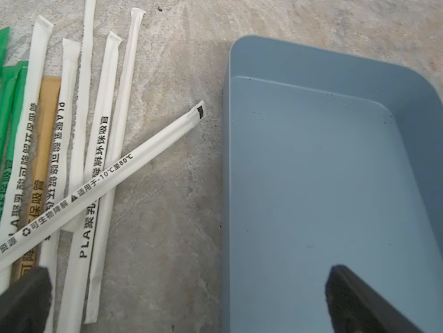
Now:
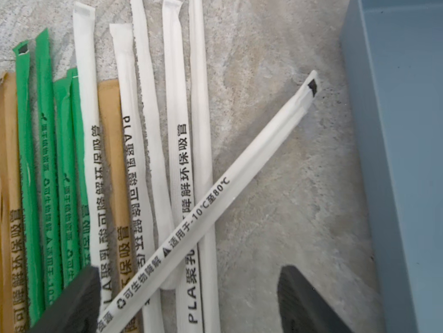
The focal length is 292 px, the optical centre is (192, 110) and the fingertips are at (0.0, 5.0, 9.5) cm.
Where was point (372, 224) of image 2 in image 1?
[223, 204]
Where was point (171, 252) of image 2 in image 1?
[77, 199]
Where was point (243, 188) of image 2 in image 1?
[141, 166]
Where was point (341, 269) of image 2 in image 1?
[199, 232]
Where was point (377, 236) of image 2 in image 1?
[224, 212]
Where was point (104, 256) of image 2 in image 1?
[18, 199]
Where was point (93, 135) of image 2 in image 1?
[30, 110]
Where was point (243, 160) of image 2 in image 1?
[145, 145]
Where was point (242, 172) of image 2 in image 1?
[143, 153]
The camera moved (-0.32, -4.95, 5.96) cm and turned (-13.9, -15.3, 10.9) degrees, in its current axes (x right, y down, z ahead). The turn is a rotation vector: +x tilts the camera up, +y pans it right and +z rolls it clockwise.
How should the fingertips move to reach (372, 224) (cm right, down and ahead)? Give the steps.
Same point in image 1: (223, 204)
Lens distortion: small
Corrected for the turn = (223, 204) rotated by (13.9, 15.3, -10.9) degrees = (314, 119)
Shift in y = 119 − 224 = -105 px
Pixels from centre = 119 − 110 = 9 px
Depth = (focal length × move down − pixels from centre × move ahead) / shift = (292 × (-4.95) − 9 × 5.96) / (-105) = (-1445.4 − 53.64) / (-105) = -1499.04 / (-105) = 14.3 cm
Right of the camera ≈ 8.9 cm
Down from the camera ≈ 5.2 cm
From the fingertips = (right, down, depth) − fingertips = (8.9, 5.2, 14.3) − (0.0, 5.0, 9.5) = (8.9, 0.2, 4.8) cm
If I closed now, would that point be between the fingertips? no
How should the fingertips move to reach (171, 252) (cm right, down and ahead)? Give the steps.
Same point in image 1: (77, 199)
Lens distortion: small
Corrected for the turn = (77, 199) rotated by (13.9, 15.3, -10.9) degrees = (174, 134)
Shift in y = 134 − 252 = -118 px
Pixels from centre = 134 − 110 = 24 px
Depth = (focal length × move down − pixels from centre × move ahead) / shift = (292 × (-4.95) − 24 × 5.96) / (-118) = (-1445.4 − 143.04) / (-118) = -1588.44 / (-118) = 13.5 cm
Right of the camera ≈ -0.9 cm
Down from the camera ≈ 6.1 cm
From the fingertips = (right, down, depth) − fingertips = (-0.9, 6.1, 13.5) − (0.0, 5.0, 9.5) = (-0.9, 1.1, 4.0) cm
If I closed now, would that point be between the fingertips? no
